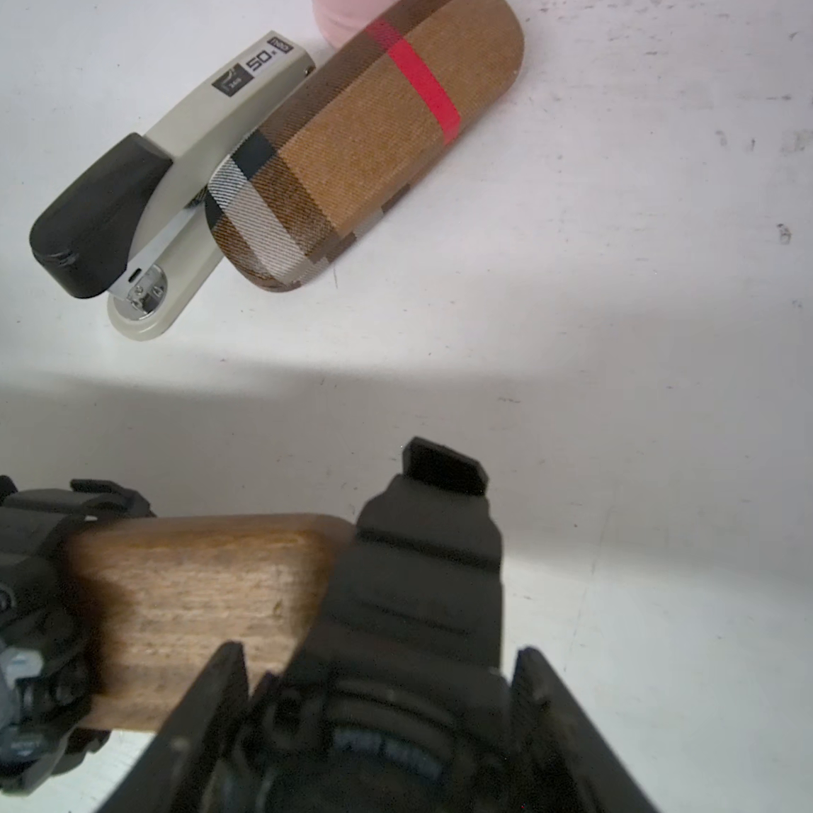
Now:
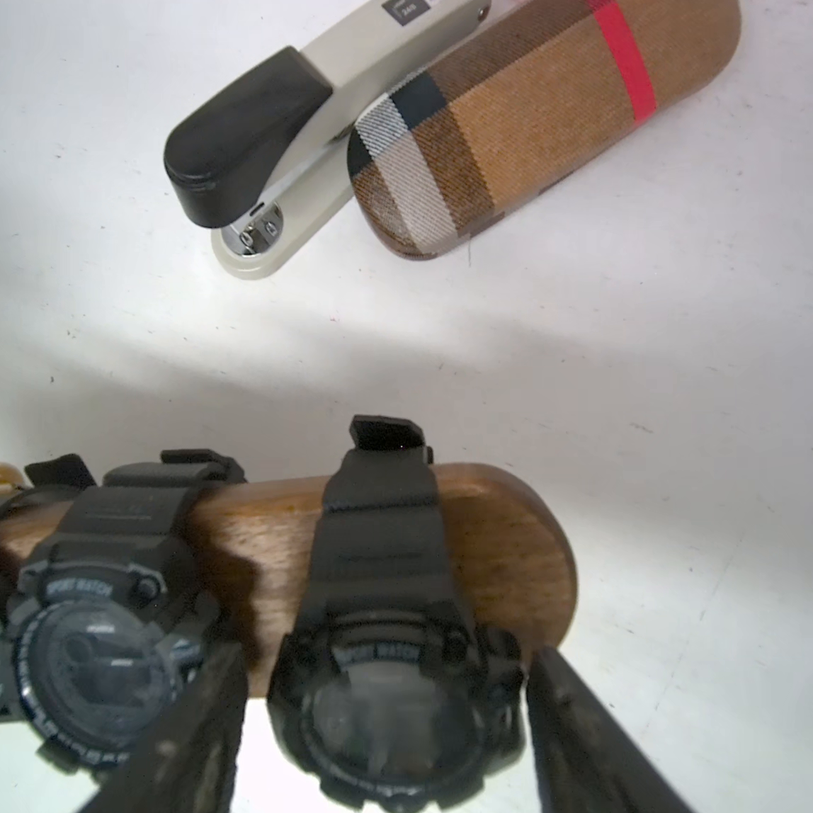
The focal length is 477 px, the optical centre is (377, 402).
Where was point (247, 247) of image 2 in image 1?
[142, 312]
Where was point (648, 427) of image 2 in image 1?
[514, 398]
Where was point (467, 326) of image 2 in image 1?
[340, 341]
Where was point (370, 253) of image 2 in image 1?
[249, 294]
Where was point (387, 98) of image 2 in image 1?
[229, 158]
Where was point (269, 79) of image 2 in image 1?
[114, 163]
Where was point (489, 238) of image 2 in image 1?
[349, 259]
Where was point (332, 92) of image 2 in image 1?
[172, 162]
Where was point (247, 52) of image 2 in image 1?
hidden
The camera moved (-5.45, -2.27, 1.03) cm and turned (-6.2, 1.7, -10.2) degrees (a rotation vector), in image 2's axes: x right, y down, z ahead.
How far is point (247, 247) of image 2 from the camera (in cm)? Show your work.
In image 1: (142, 312)
Lens distortion: small, but non-square pixels can throw off triangulation
Depth by eye ≈ 21.3 cm
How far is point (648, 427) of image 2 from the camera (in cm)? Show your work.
In image 1: (514, 398)
Lens distortion: small
Corrected for the turn = (514, 398) rotated by (6.2, -1.7, 10.2) degrees = (503, 370)
Parallax in x = 503 − 648 = -145 px
Pixels from centre = 503 − 377 = 126 px
Depth = (focal length × move right − pixels from centre × move ahead) ÷ parallax = (477 × (-5.45) − 126 × 1.03) ÷ (-145) = (-2599.65 − 129.78) ÷ (-145) = -2729.43 ÷ (-145) = 18.8 cm
